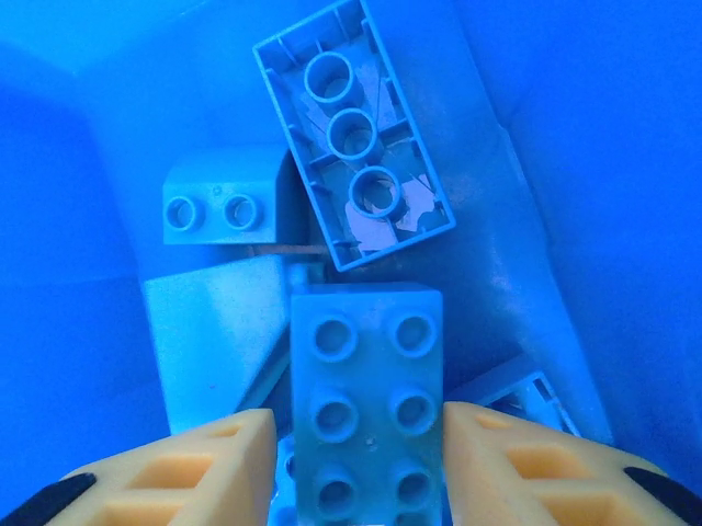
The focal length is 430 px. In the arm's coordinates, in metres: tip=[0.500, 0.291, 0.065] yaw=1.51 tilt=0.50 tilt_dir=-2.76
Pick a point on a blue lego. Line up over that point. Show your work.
Blue lego: at (366, 342)
Where the gripper would land: (357, 425)
Gap right in the image ≈ 0.004 m
Gap up in the image ≈ 0.019 m
Image right, in the arm's axes = (cos(yaw), sin(yaw)) = (cos(1.51), sin(1.51)) = (0.061, 0.998)
Image up, in the arm's axes = (-sin(yaw), cos(yaw)) = (-0.998, 0.061)
Move = gap right × image right + gap up × image up = 0.004 × (0.061, 0.998) + 0.019 × (-0.998, 0.061) = (-0.019, 0.005) m
New position = tip + move = (0.500, 0.291) + (-0.019, 0.005) = (0.481, 0.296) m
Length of the move = √((-0.019)² + 0.005²) = 0.01965 m
Already lined up (within 0.02 m)? 0.01965 < 0.02, so yes
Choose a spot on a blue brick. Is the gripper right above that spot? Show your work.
Blue brick: at (233, 196)
Where the gripper would land: (357, 425)
Gap right in the image ≈ -0.031 m
Gap up in the image ≈ 0.052 m
Image right, in the arm's axes = (cos(yaw), sin(yaw)) = (cos(1.51), sin(1.51)) = (0.061, 0.998)
Image up, in the arm's axes = (-sin(yaw), cos(yaw)) = (-0.998, 0.061)
Move = gap right × image right + gap up × image up = -0.031 × (0.061, 0.998) + 0.052 × (-0.998, 0.061) = (-0.054, -0.028) m
New position = tip + move = (0.500, 0.291) + (-0.054, -0.028) = (0.446, 0.263) m
Length of the move = √((-0.054)² + (-0.028)²) = 0.061 m
Lined up (within 0.02 m)? 0.061 ≥ 0.02, so no
